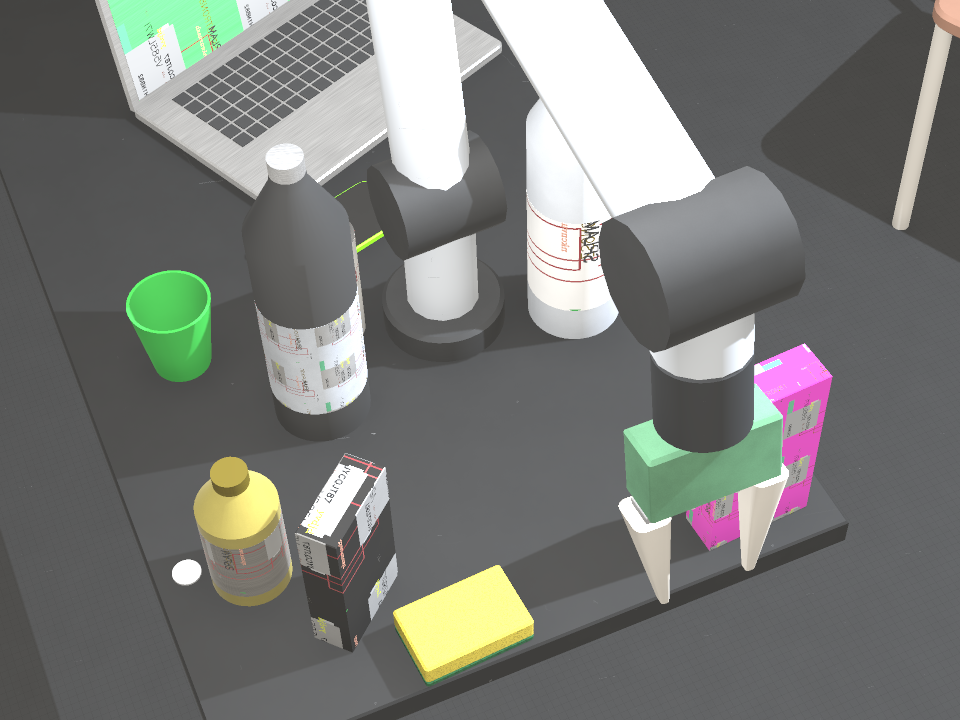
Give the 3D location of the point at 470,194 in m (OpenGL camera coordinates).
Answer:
(-0.008, 0.143, -1.509)

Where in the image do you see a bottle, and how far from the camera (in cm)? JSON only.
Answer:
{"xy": [243, 534], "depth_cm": 139.5}

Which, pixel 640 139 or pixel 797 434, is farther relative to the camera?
pixel 797 434

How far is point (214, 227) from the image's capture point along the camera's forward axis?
1757 millimetres

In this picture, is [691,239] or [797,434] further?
[797,434]

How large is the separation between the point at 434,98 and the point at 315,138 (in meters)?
0.402

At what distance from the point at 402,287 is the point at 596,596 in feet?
1.198

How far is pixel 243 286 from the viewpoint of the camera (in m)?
1.705

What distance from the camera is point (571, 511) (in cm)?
152.4

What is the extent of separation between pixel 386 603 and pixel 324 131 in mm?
573

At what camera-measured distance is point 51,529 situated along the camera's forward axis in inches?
102.86

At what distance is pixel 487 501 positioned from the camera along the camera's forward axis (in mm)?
1534

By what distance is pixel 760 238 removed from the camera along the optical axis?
3.427 ft

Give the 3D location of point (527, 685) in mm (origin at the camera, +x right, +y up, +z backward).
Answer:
(66, -450, -2423)

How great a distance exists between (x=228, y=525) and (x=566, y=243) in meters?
0.396

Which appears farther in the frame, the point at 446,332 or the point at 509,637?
the point at 446,332

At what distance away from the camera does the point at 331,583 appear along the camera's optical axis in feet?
4.482

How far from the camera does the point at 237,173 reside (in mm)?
1788

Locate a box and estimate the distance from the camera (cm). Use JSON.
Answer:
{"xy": [348, 551], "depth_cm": 135.0}
